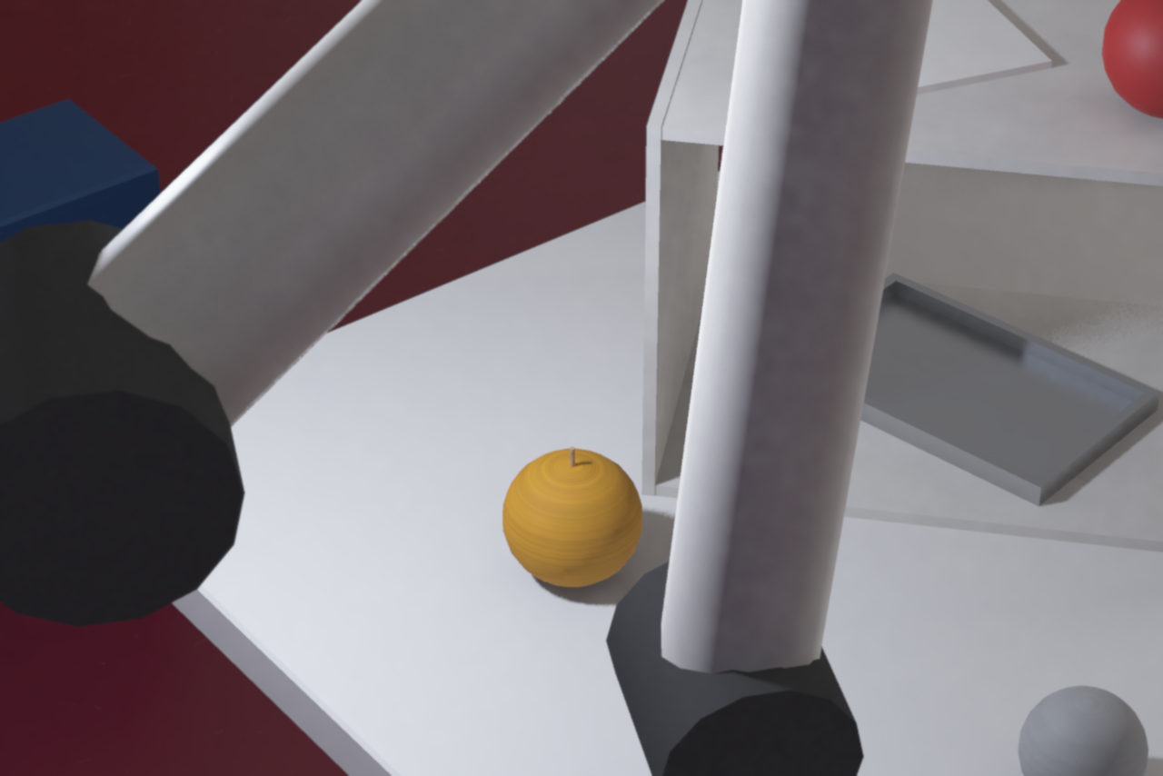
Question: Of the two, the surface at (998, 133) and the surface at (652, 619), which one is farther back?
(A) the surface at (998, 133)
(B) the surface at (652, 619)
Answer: (A)

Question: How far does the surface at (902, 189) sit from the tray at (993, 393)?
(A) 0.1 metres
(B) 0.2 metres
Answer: (B)

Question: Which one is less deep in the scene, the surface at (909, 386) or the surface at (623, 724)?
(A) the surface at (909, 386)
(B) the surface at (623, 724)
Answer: (B)

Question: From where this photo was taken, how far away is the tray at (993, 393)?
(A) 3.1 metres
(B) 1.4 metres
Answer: (B)

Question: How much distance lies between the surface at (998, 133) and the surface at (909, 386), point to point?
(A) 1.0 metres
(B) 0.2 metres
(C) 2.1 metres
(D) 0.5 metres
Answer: (B)

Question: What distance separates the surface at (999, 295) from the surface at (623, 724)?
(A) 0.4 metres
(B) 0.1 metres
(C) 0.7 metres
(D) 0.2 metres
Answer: (A)

